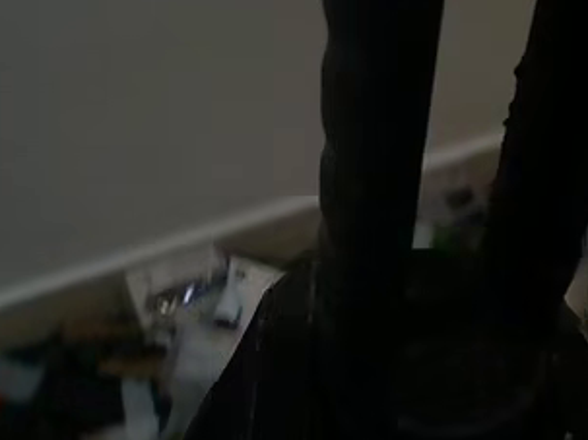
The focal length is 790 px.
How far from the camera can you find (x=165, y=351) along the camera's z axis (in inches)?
32.64

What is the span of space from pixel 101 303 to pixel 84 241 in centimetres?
8.4

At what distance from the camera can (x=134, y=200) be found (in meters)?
0.806

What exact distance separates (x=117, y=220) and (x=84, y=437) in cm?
21.4

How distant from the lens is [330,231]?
0.221 feet

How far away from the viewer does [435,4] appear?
0.227 feet

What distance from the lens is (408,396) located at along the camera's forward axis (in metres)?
0.069

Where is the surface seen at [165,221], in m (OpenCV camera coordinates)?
(-0.132, 0.001, 0.835)

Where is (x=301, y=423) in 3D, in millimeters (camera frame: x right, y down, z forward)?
(1, 17, 69)

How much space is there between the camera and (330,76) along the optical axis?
0.213 ft

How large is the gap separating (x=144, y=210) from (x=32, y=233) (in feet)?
0.362

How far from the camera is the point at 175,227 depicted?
84.5cm

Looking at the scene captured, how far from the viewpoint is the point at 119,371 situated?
0.837 metres

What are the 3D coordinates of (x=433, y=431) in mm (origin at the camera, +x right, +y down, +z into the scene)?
(12, 18, 68)

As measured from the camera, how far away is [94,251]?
83.5 cm
